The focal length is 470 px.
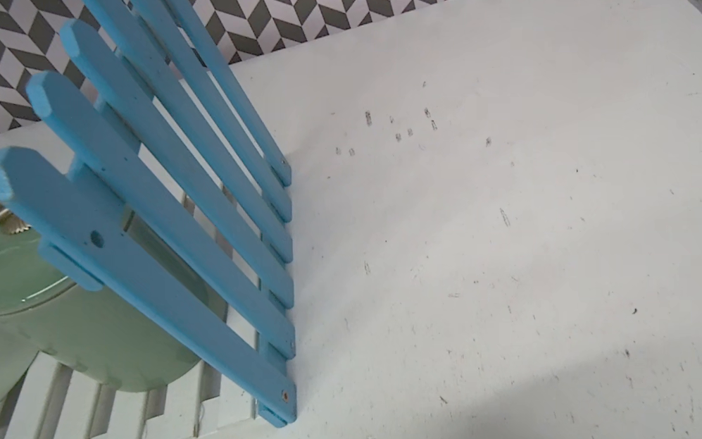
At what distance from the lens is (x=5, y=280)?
0.243 metres

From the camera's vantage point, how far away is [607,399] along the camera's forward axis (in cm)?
21.9

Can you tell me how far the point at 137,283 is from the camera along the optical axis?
0.184m

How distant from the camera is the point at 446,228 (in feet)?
1.071

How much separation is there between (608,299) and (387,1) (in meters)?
0.409

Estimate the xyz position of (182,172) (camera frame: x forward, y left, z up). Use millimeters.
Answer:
(231, 71, 18)

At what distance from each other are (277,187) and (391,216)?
3.20 inches

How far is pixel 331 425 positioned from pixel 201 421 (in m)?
0.074

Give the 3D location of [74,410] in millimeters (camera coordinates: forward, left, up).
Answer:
(308, 158, -107)

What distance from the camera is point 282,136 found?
17.98 inches

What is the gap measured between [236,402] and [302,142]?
232mm

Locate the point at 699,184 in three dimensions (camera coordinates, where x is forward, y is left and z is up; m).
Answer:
(0.287, -0.239, 0.024)

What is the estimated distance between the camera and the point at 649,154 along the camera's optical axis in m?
0.316

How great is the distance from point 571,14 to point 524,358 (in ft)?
1.180

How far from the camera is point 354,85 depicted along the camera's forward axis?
0.479 meters

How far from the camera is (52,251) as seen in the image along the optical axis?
6.83 inches

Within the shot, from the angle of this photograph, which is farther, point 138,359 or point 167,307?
point 138,359

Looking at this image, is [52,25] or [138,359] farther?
[52,25]

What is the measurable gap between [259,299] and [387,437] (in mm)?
97

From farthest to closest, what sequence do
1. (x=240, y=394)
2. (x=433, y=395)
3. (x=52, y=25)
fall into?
(x=52, y=25) > (x=240, y=394) > (x=433, y=395)

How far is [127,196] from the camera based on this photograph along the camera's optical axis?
0.635 feet

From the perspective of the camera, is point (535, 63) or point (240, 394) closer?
point (240, 394)

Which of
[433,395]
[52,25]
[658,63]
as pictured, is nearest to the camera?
[433,395]
